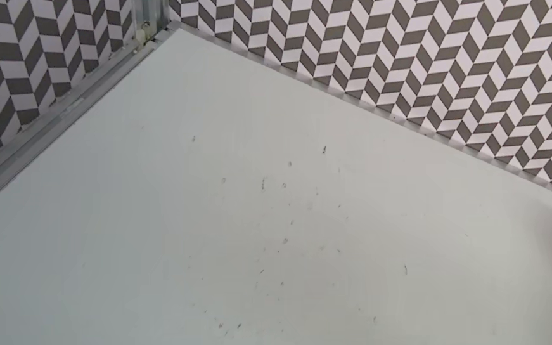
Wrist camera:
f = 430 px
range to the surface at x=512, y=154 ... 572 mm
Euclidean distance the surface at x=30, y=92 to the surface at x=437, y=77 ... 467 mm
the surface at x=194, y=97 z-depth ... 540 mm
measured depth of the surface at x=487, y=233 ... 488 mm
